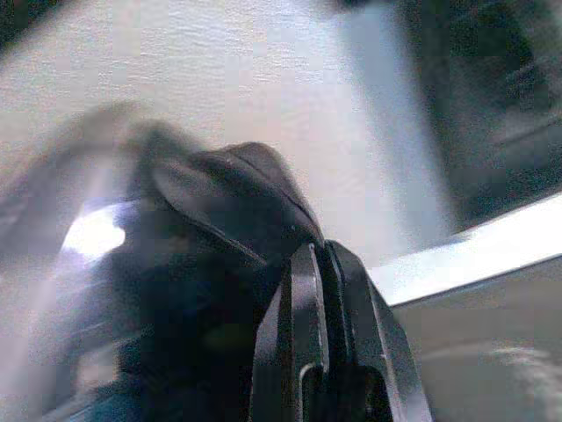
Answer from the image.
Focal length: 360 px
Looking at the point at (383, 345) and the point at (330, 264), the camera sits closer to the point at (383, 345).
The distance between the lens and the point at (356, 347) is 7.0 centimeters.
The distance separating the point at (310, 237) and the point at (265, 269) is roughly 1.8 centimeters.
The z-distance from the camera to the point at (265, 269) is 11.4 centimeters.
